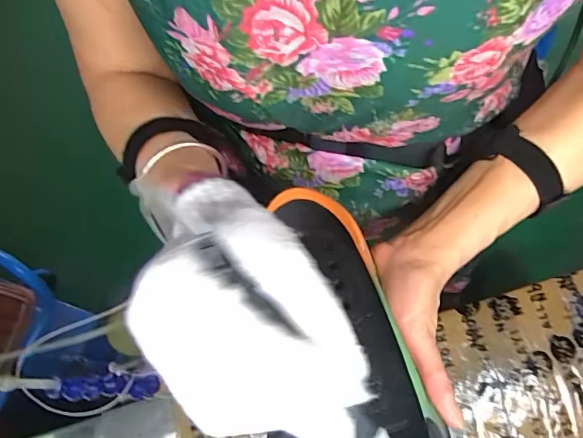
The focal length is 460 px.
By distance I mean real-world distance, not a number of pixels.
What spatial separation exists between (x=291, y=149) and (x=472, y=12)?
0.190 m

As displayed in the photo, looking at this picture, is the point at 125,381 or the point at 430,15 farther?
the point at 125,381

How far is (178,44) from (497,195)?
222 millimetres

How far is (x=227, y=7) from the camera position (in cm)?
21.8

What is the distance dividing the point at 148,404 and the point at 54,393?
131mm

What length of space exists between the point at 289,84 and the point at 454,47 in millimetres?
86

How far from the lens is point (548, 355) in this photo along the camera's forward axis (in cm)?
55.5

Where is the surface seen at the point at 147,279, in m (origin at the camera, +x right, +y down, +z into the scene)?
(-0.060, 0.027, 0.197)

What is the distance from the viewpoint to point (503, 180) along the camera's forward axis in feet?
1.051

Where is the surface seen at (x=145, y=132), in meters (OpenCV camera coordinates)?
(-0.102, -0.059, 0.343)

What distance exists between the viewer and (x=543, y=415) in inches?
20.74

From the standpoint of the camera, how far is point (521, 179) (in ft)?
1.045

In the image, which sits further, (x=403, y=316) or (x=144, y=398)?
(x=144, y=398)

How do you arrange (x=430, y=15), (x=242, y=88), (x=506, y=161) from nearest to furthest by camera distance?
(x=430, y=15) → (x=242, y=88) → (x=506, y=161)

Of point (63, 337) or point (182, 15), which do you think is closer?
point (182, 15)

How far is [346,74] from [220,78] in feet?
0.219

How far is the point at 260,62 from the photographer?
0.240 m

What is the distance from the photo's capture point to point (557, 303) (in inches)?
22.77

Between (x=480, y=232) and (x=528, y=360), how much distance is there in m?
0.346

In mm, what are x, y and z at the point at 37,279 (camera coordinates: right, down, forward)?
(-457, 116, 868)

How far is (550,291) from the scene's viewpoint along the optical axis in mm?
586

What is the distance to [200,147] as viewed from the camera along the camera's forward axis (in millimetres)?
327

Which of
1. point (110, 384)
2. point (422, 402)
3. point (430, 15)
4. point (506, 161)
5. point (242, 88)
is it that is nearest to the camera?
point (430, 15)
